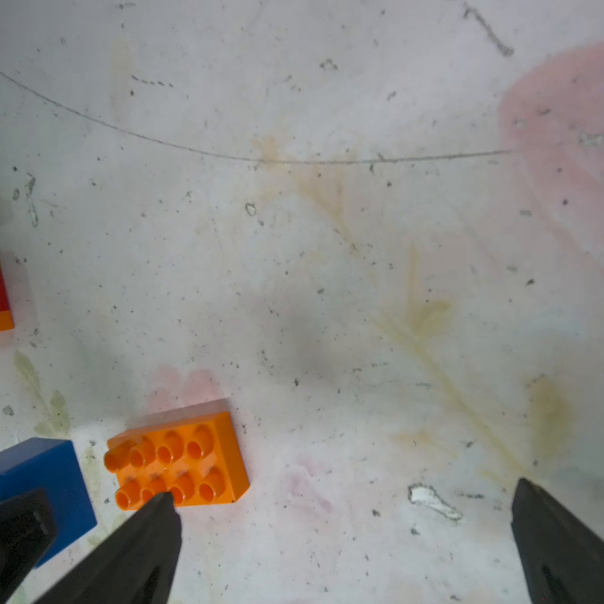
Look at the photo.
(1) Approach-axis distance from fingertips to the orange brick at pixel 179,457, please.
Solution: 3.9 cm
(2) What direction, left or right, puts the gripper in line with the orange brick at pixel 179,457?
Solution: left
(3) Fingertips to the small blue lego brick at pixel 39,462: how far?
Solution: 10.5 cm
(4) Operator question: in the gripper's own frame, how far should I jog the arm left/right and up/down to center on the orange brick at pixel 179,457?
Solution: 6.7 cm to the left; 2.6 cm down
